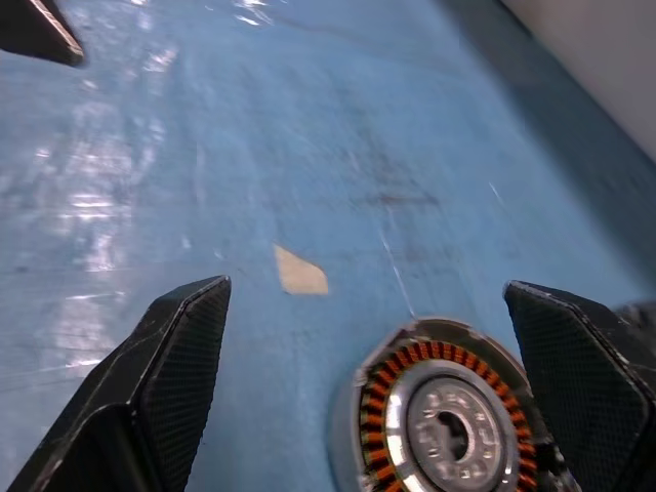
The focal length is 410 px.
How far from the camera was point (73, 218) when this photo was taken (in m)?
0.18

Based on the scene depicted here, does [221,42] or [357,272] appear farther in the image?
[221,42]

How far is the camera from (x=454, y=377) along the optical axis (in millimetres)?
161

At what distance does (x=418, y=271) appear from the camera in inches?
9.23

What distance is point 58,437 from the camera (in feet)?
0.18

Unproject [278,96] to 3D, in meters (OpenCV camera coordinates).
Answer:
(-0.032, -0.105, 0.278)

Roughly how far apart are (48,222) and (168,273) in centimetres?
5.5

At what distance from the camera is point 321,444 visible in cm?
16.2

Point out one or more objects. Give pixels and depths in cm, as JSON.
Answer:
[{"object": "blue table cover", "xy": [255, 134], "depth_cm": 25.0}, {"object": "small pale scrap", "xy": [300, 272], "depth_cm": 20.6}, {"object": "motor housing", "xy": [446, 410], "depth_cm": 15.1}]

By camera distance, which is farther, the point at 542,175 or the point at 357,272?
the point at 542,175

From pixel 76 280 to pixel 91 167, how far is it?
6.2 centimetres

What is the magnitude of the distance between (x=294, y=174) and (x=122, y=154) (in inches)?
3.66

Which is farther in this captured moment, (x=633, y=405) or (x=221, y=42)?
(x=221, y=42)

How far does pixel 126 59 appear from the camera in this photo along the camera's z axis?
0.806 feet

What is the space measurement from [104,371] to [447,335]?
6.03 inches

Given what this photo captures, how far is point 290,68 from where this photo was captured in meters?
0.30

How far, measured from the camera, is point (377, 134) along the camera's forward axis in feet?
0.96

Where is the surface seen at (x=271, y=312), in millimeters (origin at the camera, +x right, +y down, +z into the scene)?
(-25, 29, 188)
